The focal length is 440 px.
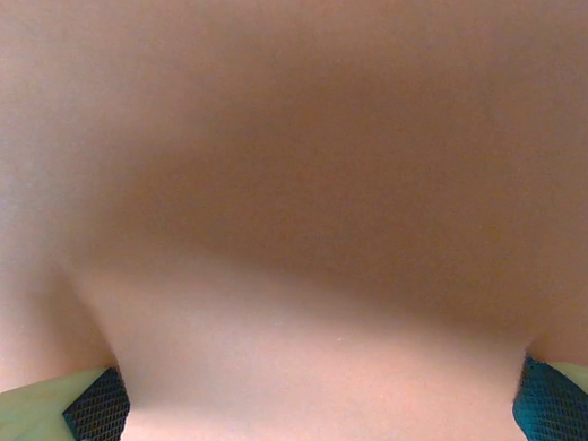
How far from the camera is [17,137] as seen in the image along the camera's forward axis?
0.237ft

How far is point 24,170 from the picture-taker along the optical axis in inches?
2.94

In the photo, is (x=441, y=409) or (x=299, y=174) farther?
(x=441, y=409)

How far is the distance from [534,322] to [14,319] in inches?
4.01

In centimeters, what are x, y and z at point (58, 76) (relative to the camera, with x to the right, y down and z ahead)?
(-3.5, -2.2, 6.8)

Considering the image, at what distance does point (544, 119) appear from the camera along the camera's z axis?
0.219 feet

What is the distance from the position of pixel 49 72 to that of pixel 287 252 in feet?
0.153

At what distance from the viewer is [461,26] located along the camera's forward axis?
6.2 centimetres

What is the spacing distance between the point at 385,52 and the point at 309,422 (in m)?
0.078

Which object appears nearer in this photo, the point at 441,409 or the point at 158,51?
the point at 158,51

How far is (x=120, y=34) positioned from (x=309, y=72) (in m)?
0.028

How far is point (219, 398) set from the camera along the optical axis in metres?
0.096

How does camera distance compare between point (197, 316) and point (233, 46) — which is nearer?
point (233, 46)

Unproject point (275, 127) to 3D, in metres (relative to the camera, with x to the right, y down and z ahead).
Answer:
(-0.003, -0.015, 0.070)

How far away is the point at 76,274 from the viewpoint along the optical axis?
83 millimetres

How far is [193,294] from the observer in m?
0.084

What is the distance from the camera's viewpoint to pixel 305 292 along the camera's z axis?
8.3 centimetres

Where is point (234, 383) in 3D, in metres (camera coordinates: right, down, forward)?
(-0.012, 0.034, 0.094)

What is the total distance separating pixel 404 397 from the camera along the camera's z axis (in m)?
0.094

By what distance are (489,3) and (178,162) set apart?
5.2 centimetres

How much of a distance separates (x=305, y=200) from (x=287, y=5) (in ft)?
0.099
